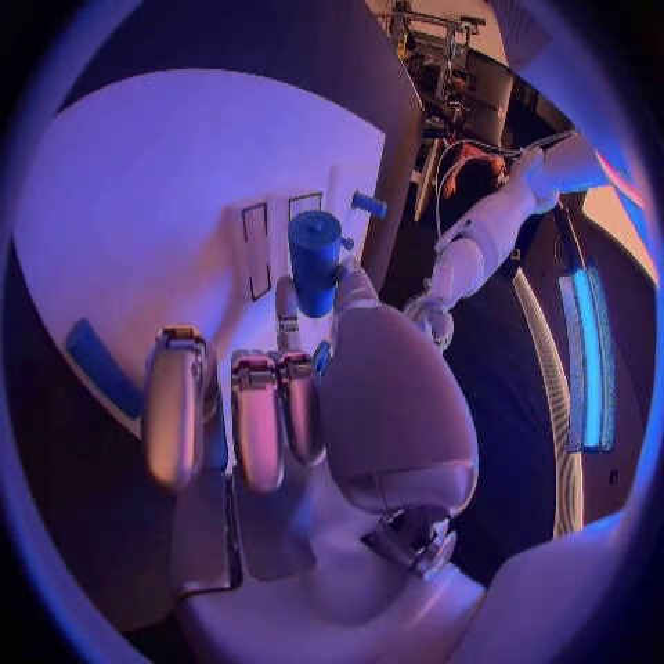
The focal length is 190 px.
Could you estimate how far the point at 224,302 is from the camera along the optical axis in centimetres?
12.0

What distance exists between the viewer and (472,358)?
123.0cm

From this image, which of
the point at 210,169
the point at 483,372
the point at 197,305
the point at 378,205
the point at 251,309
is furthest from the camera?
the point at 483,372

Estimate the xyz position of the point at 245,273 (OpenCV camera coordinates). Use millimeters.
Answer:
(-59, -32, 123)

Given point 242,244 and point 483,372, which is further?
point 483,372

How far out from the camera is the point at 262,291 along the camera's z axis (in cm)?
13.7

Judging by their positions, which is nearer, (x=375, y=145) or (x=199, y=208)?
(x=199, y=208)

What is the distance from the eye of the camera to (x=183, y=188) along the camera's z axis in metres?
0.066

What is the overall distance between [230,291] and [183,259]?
4.2 centimetres

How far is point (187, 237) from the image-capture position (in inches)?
3.11

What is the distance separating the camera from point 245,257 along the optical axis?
0.377 feet

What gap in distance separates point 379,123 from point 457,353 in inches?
57.45

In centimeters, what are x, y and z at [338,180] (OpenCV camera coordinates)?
(1.1, -13.1, 17.9)

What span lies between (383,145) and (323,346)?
303mm

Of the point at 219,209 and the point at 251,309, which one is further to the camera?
the point at 251,309

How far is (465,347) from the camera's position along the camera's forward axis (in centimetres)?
129.2

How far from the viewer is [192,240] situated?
0.082 m

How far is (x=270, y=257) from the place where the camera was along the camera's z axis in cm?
12.8

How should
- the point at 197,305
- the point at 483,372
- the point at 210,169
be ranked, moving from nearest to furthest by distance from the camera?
1. the point at 210,169
2. the point at 197,305
3. the point at 483,372

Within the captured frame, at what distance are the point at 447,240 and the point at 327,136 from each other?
30.5 centimetres

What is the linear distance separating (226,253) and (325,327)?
228 mm

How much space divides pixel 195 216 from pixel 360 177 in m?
0.214

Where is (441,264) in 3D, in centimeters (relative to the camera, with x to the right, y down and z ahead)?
(20.9, -9.6, 29.8)
